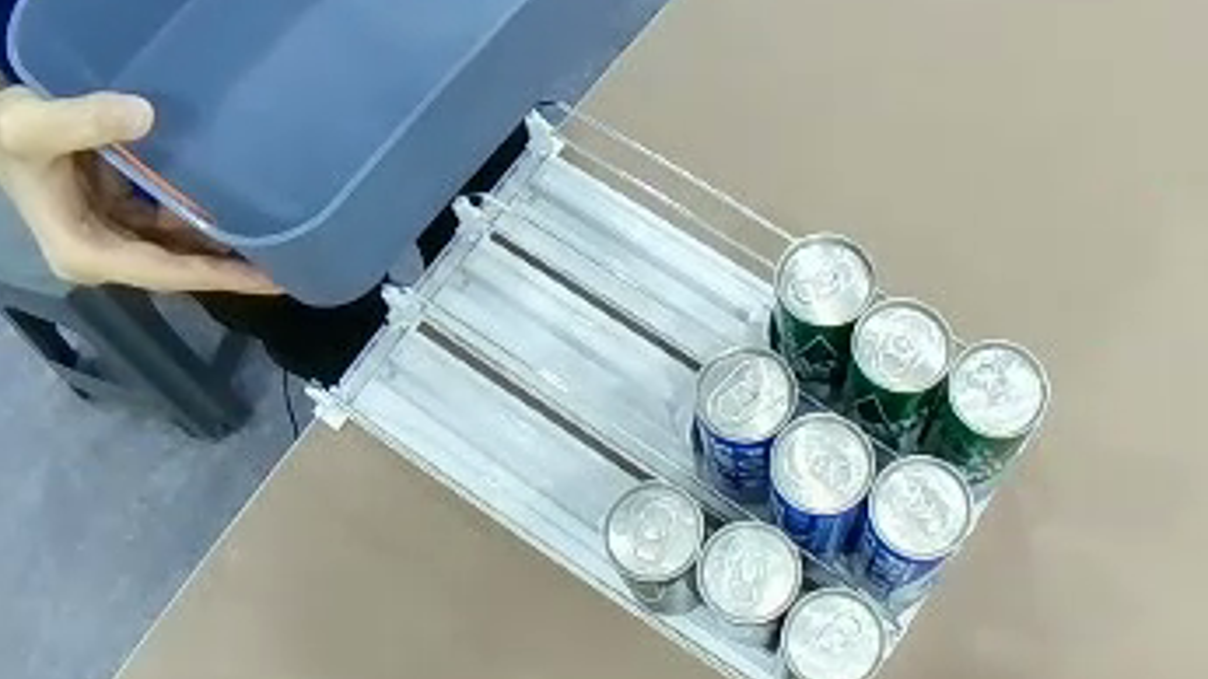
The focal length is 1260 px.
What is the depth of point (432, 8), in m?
0.561
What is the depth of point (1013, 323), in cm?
77.2
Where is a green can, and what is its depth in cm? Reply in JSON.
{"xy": [901, 344], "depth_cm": 62.3}
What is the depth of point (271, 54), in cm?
55.5
